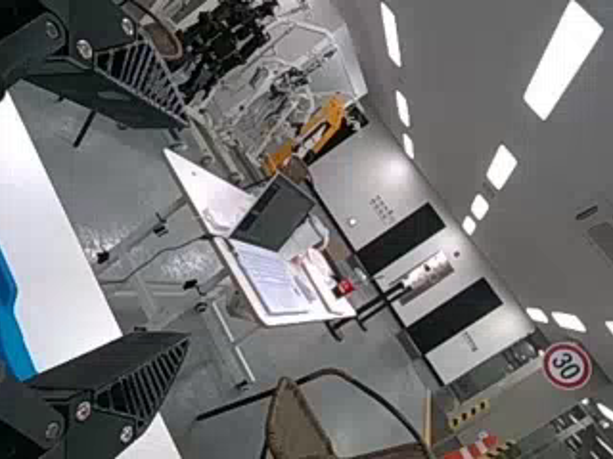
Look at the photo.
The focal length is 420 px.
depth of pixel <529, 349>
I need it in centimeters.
Roughly 849.2 cm
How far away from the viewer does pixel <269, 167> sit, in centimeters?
Roughly 660.6 cm
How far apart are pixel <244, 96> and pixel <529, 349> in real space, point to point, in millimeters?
Roughly 7642 mm
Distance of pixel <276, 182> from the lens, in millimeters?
Roughly 1166 mm
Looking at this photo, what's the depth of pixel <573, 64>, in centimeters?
Roughly 249.6 cm
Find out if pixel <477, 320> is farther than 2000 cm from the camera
No
